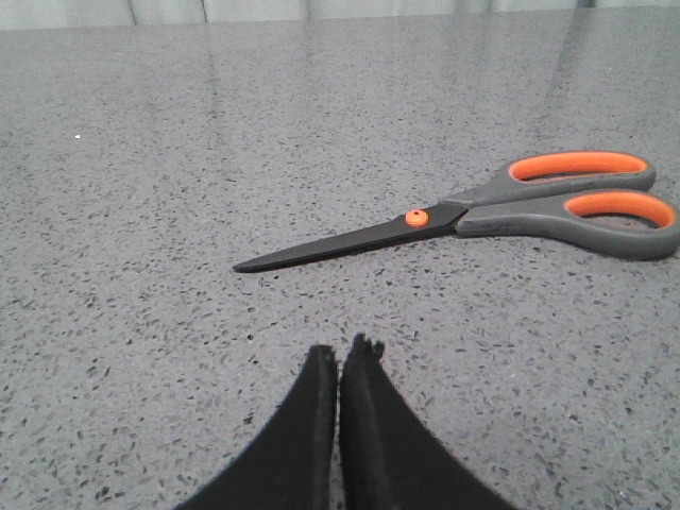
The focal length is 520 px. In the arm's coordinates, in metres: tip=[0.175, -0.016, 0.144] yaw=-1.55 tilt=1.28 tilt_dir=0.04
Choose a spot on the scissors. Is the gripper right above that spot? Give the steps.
Scissors: pixel (499, 211)
Spot straight below the gripper: (341, 474)
Offset right in the picture ≈ 0.069 m
Offset up in the picture ≈ 0.116 m
Picture right, in the arm's axes = (cos(yaw), sin(yaw)) = (cos(-1.55), sin(-1.55)) = (0.021, -1.000)
Picture up, in the arm's axes = (-sin(yaw), cos(yaw)) = (1.000, 0.021)
Move = offset right * picture right + offset up * picture up = 0.069 * (0.021, -1.000) + 0.116 * (1.000, 0.021) = (0.117, -0.067) m
Goal = tip + move = (0.175, -0.016) + (0.117, -0.067) = (0.292, -0.083) m
Distance to move = sqrt(0.117^2 + (-0.067)^2) = 0.135 m
Lined up (within 0.02 m)? 0.135 >= 0.02, so no
